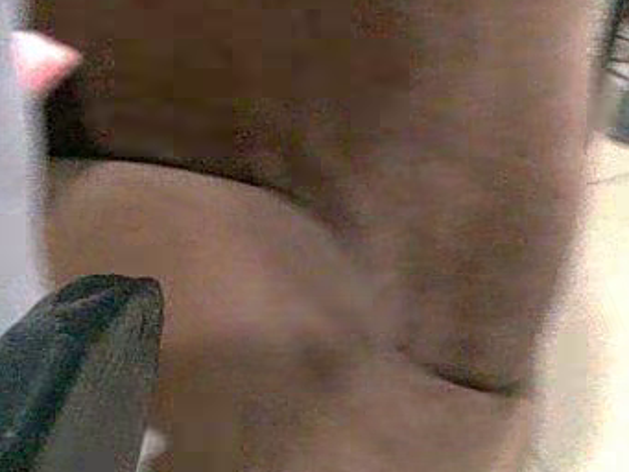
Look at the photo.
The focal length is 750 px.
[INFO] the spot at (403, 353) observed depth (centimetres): 57.8
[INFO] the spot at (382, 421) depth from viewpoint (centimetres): 54.8
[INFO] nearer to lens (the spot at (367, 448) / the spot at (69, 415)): spot at (69, 415)
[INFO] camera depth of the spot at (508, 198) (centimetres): 46.5
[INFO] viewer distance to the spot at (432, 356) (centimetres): 55.4
